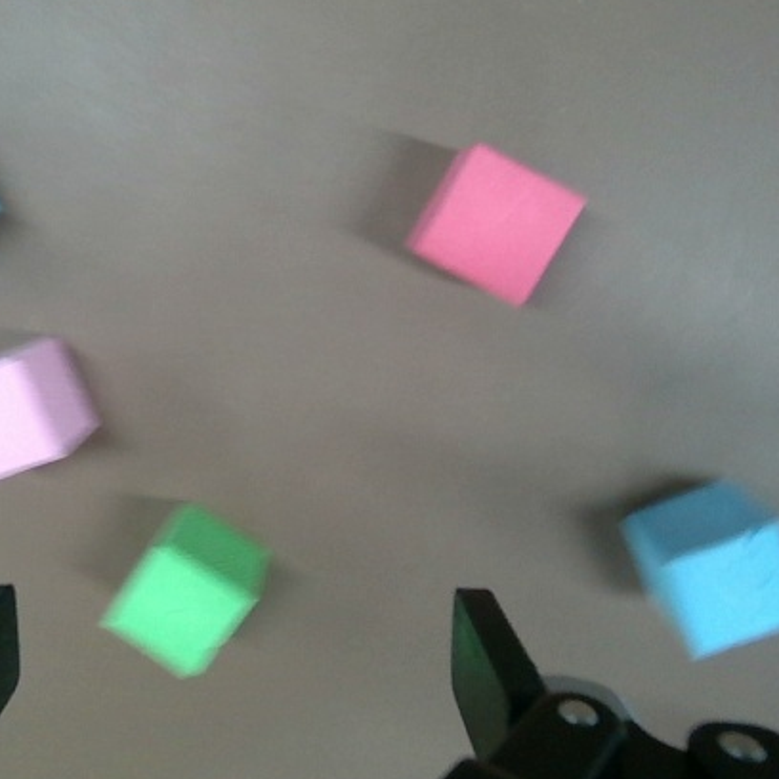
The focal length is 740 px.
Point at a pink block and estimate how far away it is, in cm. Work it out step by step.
Location: (497, 218)
Endpoints: (466, 279), (524, 169)
Span in the image = √((524 - 466)² + (279 - 169)²) = 124 px
True span ≈ 5.8 cm
Distance from the camera = focal length · true span / span in the image = 740 · 5.8 / 124 = 34.6 cm
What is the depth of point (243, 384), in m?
0.45
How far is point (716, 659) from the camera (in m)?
0.46
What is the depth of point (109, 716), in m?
0.51
